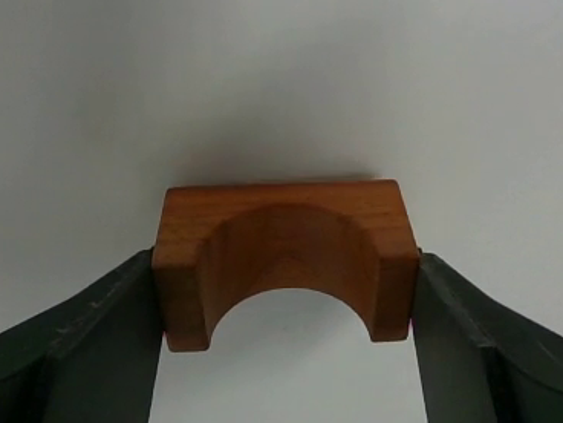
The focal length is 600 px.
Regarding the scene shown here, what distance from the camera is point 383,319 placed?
14.3cm

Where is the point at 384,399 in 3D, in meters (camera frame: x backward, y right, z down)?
(-0.230, 0.040, 0.072)

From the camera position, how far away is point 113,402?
0.361 feet

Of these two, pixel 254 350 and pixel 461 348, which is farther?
pixel 254 350

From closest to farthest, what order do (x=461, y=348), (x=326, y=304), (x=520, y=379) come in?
1. (x=520, y=379)
2. (x=461, y=348)
3. (x=326, y=304)

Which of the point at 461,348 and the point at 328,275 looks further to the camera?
the point at 328,275

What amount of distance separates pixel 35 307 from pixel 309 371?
0.305 ft

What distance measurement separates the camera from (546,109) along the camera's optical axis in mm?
157

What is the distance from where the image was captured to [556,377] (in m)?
0.069

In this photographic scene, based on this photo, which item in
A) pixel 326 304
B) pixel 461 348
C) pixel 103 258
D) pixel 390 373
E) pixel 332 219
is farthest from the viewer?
pixel 390 373

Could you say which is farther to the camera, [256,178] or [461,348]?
[256,178]

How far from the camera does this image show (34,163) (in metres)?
0.148

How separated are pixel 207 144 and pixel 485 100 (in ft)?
0.239

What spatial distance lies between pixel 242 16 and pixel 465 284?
74 millimetres

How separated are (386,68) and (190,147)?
5.2cm

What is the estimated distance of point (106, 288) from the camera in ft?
0.390

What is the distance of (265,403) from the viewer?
0.221 m

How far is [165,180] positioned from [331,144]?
0.044 meters

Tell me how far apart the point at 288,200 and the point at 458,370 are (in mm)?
63

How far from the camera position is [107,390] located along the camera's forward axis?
10.7 centimetres

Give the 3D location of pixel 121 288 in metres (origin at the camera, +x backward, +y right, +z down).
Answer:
(-0.119, -0.031, 0.015)

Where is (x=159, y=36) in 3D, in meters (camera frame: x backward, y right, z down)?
(-0.133, -0.027, -0.039)

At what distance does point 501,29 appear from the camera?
5.54 inches
